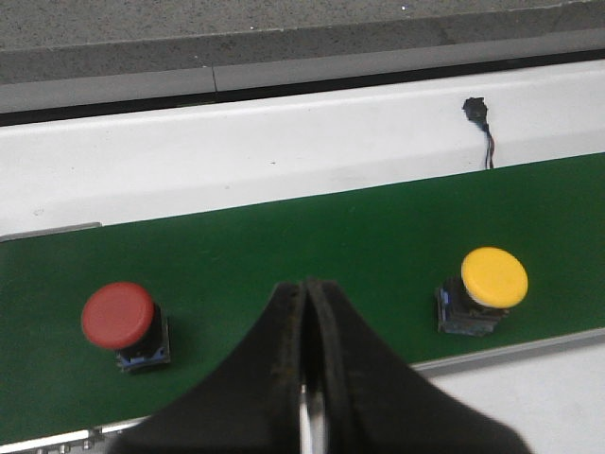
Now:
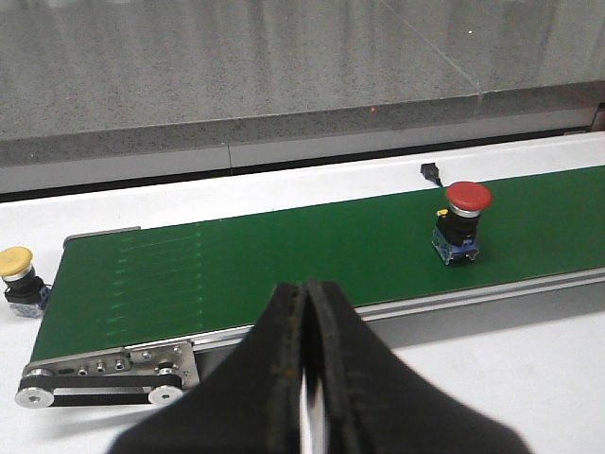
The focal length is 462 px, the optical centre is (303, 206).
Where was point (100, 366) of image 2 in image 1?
[62, 451]
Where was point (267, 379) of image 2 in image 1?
on the gripper
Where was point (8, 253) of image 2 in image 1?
out of view
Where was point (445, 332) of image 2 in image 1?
[487, 362]
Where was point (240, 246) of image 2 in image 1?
[237, 261]
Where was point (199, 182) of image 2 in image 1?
[176, 112]
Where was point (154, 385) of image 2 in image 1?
out of view
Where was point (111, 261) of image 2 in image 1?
[63, 282]
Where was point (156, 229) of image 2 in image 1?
[120, 226]
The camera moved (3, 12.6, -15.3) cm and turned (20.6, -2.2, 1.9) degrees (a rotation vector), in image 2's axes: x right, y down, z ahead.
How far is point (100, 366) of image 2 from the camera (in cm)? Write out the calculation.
In image 1: (62, 451)
Lens distortion: small
With the camera's turn undone = (62, 451) rotated by (-20.6, 2.2, -1.9) degrees = (23, 730)
Shift in y = 730 - 366 = 364 px
Pixels from centre = 730 - 206 = 524 px
Depth = (focal length * move down - pixels from centre * move ahead) / shift = (462 * 12.6 - 524 * (-15.3)) / 364 = (5821.2 - (-8017.2)) / 364 = 13838.4 / 364 = 38.0 cm
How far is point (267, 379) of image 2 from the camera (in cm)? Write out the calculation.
In image 1: it moves with the camera, so can't triangulate
Depth: about 7.2 cm
